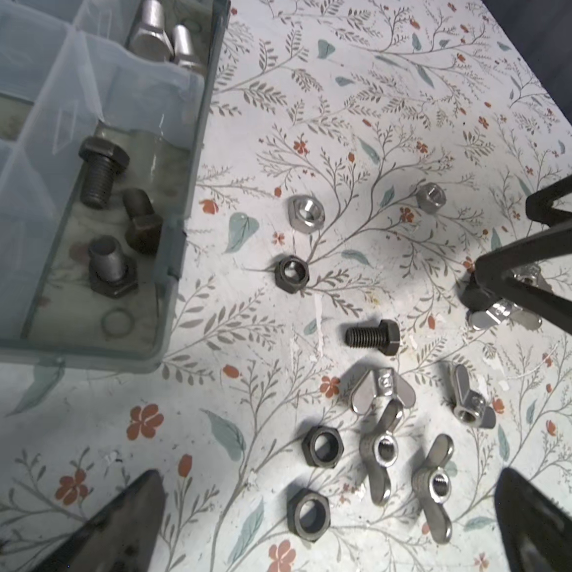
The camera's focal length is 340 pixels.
Left or right: which way does the black hex-head metal screw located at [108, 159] travel to reach the black nut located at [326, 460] in this shot? Right.
i'm wondering: would 0.11 meters forward leave the fingertips short of the black nut? Write 1 for yes and 0 for no. 0
To be placed on the black nut, does the black hex-head metal screw have to go down or up in the frame? Down.
Hey, if I nudge the gripper 0.059 meters forward, are the fingertips going to end up past the black hex-head metal screw? Write 1 for yes and 0 for no. 0
